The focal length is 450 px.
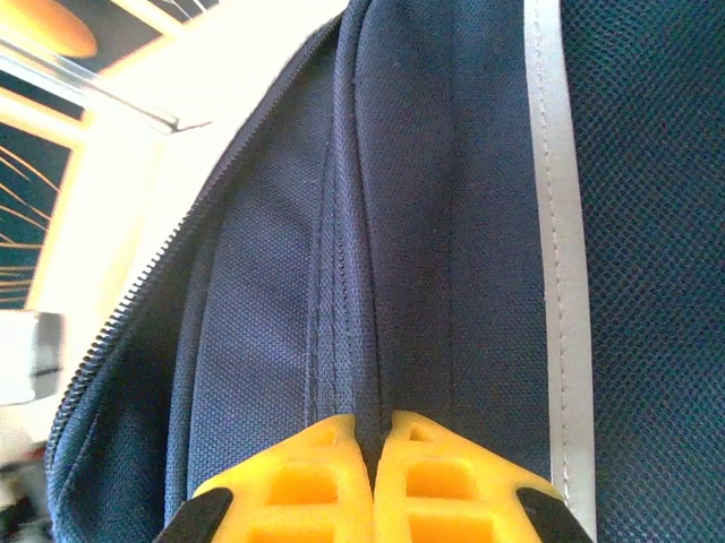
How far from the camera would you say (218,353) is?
0.379 ft

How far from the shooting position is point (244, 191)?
5.03 inches

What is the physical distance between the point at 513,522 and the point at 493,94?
11.0 cm

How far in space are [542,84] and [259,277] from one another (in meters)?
0.091

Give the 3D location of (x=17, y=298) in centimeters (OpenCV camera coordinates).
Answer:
(-48.4, 3.1, 62.2)

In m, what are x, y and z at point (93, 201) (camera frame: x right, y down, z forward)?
(-0.414, -0.115, 0.684)

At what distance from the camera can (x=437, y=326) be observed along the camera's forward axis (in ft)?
0.376

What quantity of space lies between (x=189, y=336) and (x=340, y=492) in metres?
0.074

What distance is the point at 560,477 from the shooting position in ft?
0.330

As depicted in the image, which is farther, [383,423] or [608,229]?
[608,229]

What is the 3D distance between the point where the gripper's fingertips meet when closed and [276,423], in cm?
2.6

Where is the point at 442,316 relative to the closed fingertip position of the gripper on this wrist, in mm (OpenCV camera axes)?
(19, -24, 23)

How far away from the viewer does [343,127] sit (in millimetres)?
103

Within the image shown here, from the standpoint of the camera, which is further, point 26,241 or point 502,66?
point 26,241

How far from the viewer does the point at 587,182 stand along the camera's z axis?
0.363 feet

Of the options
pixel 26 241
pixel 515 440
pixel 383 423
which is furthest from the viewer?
pixel 26 241

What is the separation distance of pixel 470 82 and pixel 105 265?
2.359 feet

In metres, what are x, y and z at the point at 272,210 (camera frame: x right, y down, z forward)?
(-0.025, -0.018, 0.124)

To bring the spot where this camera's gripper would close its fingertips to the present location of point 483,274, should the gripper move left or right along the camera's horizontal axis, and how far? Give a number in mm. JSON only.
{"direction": "right", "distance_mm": 30}

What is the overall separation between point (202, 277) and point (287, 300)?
0.027 metres

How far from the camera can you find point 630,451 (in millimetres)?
97

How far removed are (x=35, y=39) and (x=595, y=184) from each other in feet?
2.374

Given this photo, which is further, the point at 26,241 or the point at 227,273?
the point at 26,241

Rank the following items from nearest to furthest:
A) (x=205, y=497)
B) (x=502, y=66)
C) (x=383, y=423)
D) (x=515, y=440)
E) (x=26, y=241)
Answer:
(x=205, y=497) < (x=383, y=423) < (x=515, y=440) < (x=502, y=66) < (x=26, y=241)

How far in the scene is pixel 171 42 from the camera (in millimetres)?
511

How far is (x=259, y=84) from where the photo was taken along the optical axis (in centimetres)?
55.7

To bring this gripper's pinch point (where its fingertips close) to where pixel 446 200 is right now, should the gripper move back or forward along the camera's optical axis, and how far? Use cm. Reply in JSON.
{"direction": "forward", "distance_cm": 2.8}
